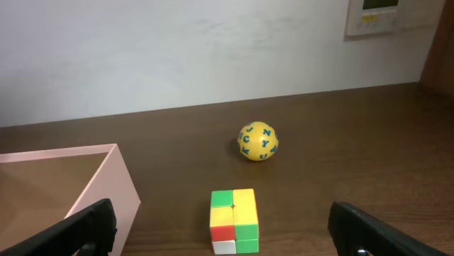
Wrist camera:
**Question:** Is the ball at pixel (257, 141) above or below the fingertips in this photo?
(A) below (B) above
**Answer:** B

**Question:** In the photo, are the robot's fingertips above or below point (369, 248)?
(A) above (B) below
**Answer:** A

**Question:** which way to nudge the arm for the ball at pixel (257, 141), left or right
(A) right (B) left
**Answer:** A

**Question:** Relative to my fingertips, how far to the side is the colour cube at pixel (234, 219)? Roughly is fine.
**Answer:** Right by 1cm.

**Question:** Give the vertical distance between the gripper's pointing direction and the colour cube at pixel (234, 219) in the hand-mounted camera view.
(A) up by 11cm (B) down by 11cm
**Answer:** B

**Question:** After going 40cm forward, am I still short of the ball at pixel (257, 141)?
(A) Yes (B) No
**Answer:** B

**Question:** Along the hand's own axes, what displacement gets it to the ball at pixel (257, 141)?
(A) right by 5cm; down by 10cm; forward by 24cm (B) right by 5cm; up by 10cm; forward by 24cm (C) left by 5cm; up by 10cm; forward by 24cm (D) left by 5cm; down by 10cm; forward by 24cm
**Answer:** A

